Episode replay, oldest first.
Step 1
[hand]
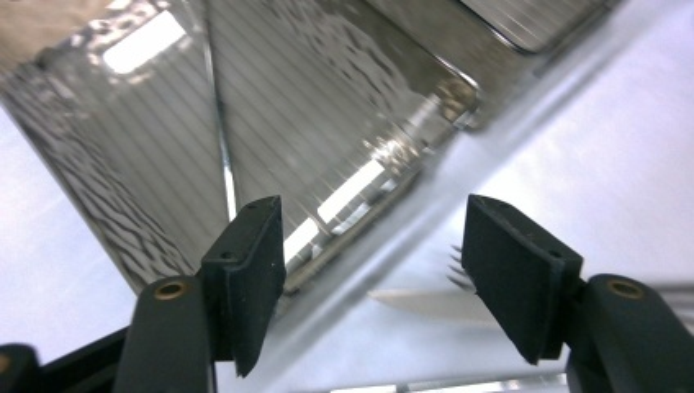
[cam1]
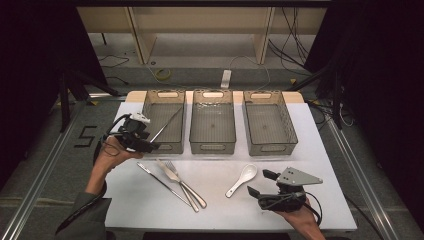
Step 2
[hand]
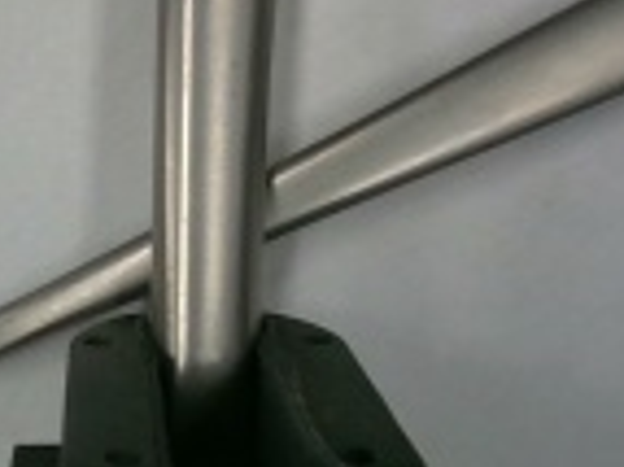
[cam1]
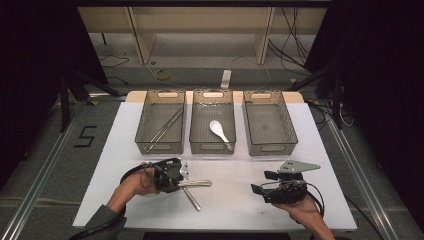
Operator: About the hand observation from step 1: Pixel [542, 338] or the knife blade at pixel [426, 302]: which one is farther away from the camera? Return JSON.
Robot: {"estimate": "knife blade at pixel [426, 302]"}
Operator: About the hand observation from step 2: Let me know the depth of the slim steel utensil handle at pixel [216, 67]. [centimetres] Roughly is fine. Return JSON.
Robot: {"estimate_cm": 9}
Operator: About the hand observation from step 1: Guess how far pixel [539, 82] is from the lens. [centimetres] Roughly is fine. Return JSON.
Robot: {"estimate_cm": 24}
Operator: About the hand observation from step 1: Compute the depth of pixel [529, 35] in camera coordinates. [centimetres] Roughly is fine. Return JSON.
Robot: {"estimate_cm": 25}
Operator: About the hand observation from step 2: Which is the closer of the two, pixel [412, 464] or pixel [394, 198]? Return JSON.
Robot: {"estimate": "pixel [412, 464]"}
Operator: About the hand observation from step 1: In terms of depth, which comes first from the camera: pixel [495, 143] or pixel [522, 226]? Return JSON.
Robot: {"estimate": "pixel [522, 226]"}
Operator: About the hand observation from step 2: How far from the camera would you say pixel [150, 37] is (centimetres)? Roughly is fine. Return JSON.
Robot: {"estimate_cm": 11}
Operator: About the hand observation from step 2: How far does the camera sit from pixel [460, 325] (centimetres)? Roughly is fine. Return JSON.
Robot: {"estimate_cm": 11}
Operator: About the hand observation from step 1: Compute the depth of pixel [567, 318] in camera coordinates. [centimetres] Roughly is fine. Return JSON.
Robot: {"estimate_cm": 7}
